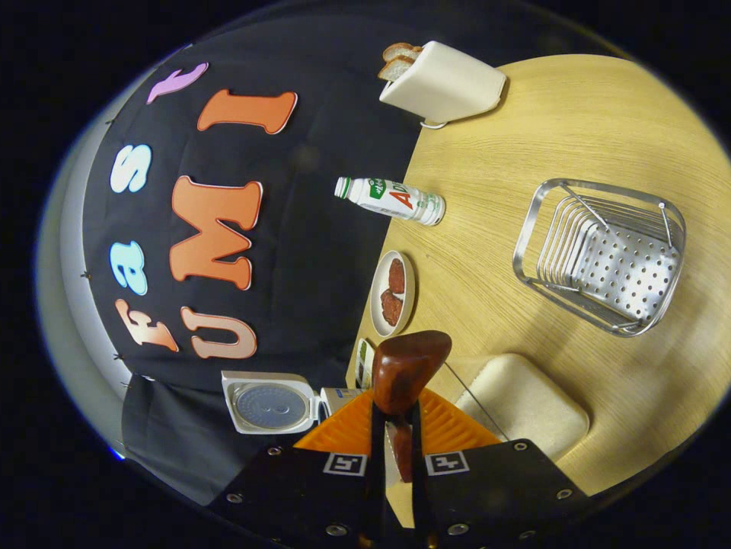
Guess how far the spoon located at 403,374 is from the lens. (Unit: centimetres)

8.7 centimetres

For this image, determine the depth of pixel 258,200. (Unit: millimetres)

616 millimetres

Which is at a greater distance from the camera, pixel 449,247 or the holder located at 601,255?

pixel 449,247

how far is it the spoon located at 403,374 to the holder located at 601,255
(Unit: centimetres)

19.7 centimetres

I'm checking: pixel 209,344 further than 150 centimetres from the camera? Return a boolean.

false

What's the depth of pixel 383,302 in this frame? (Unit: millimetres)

591 millimetres

